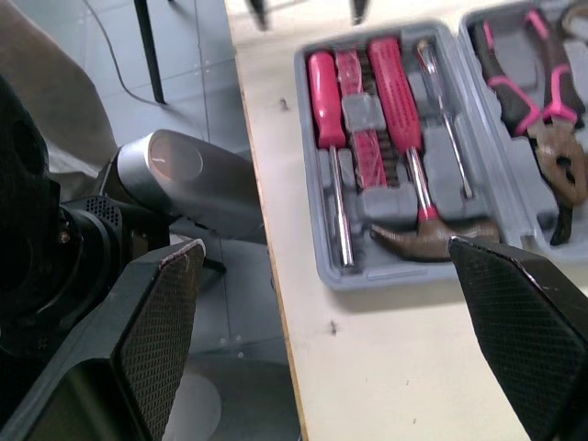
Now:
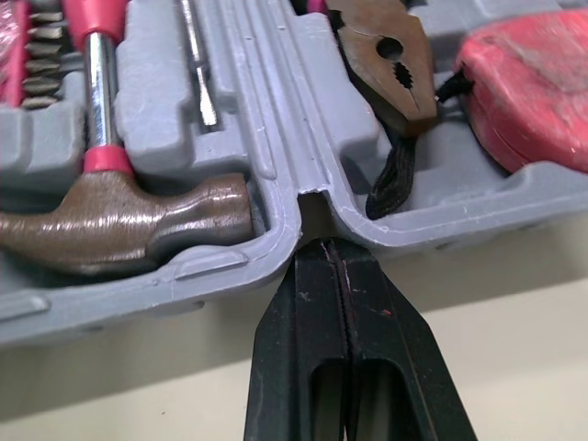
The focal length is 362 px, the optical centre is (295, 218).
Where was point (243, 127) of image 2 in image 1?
[489, 200]
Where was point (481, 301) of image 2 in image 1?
out of view
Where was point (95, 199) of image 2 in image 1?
[433, 231]
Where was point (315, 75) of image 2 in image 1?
[524, 176]
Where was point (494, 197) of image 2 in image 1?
out of view
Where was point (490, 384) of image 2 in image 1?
out of view
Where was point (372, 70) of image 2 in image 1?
[554, 174]
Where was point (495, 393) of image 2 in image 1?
out of view
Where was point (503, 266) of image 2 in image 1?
out of view
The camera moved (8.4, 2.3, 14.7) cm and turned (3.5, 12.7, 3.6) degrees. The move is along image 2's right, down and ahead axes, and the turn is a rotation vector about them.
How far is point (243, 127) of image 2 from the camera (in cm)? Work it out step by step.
Same point in image 1: (489, 200)
Lens distortion: small
Without the rotation = (489, 200) rotated by (-3.5, -12.7, -3.6) degrees = (394, 214)
Shift in x = 394 - 243 = 151 px
Pixels from centre = 394 - 295 = 99 px
Depth = (focal length * move right - pixels from centre * move ahead) / shift = (362 * 8.4 - 99 * 14.7) / 151 = (3040.8 - 1455.3) / 151 = 1585.5 / 151 = 10.5 cm
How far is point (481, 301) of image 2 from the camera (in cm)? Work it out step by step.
Same point in image 1: out of view, so can't triangulate
Estimated depth: about 9.4 cm
